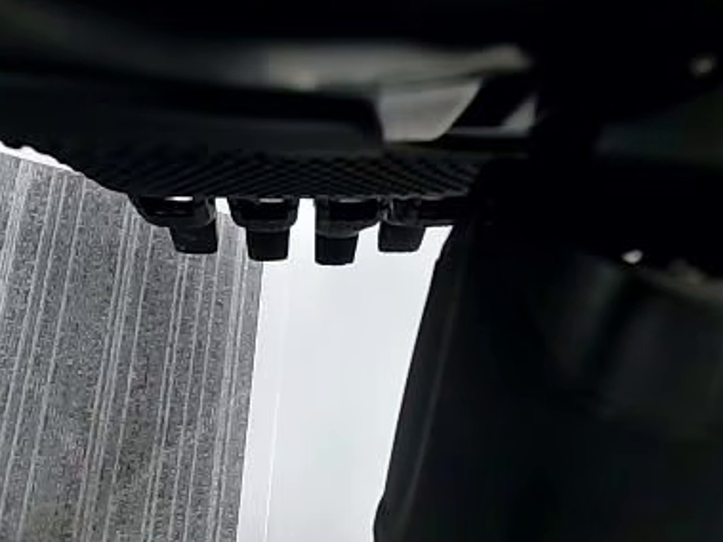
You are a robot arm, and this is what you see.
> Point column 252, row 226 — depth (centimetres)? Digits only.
13.2
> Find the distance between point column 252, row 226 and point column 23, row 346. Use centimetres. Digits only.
54.8
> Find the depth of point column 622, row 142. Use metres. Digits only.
0.059
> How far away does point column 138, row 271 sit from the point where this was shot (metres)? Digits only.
0.648
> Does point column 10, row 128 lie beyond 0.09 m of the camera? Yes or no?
no
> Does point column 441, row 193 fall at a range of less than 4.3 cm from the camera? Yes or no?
no
